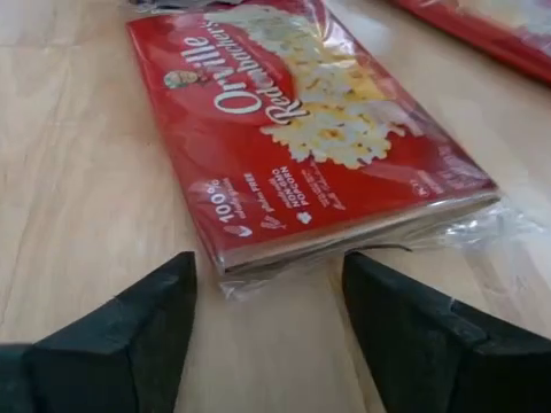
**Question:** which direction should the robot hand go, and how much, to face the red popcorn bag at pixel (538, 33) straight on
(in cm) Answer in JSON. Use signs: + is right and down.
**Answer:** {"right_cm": 13.9, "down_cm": -7.5}

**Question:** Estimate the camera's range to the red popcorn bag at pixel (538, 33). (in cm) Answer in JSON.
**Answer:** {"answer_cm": 18.3}

